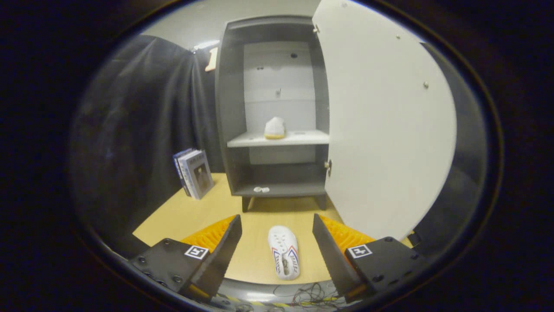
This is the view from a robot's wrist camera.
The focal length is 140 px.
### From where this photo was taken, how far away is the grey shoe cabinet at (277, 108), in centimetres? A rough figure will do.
about 63 cm

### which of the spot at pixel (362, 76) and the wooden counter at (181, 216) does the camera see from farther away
the wooden counter at (181, 216)

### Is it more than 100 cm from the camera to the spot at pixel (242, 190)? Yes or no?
no

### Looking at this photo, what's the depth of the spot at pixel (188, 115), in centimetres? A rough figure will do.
about 86 cm

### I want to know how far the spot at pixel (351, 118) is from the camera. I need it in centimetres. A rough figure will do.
about 27 cm

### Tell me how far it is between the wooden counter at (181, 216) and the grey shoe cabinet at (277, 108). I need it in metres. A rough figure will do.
about 0.73 m

